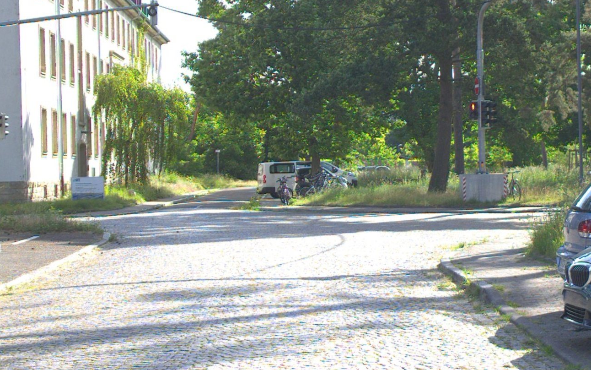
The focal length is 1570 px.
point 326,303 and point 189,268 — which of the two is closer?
point 326,303

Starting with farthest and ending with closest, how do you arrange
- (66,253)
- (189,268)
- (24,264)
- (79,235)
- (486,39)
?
(486,39) > (79,235) > (66,253) > (24,264) > (189,268)

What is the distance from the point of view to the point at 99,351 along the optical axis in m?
12.7

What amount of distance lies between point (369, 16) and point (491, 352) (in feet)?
148

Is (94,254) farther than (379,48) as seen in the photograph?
No

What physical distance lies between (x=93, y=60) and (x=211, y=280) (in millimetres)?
59801

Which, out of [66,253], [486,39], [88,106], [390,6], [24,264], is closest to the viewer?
[24,264]

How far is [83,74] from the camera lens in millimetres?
75605

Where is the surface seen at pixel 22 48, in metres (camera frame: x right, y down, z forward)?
(-10.96, -5.42, 63.05)

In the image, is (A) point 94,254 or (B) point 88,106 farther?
(B) point 88,106

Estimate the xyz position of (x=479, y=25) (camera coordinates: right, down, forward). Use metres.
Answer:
(6.43, -5.54, 54.76)

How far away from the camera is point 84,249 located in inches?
1174

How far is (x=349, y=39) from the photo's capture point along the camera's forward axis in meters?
57.7

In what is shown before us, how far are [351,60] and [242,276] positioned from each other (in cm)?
4803

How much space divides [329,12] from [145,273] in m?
47.2

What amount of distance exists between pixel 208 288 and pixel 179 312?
10.3ft

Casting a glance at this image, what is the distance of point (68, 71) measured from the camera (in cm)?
7182

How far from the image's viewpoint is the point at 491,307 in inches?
672

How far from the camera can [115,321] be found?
50.7 ft

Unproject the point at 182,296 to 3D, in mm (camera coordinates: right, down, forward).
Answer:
(-1317, 1288, 18296)

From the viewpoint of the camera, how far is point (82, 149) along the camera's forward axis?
75397 mm

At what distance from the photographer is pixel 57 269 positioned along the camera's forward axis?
991 inches

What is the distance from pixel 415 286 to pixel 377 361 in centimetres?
749
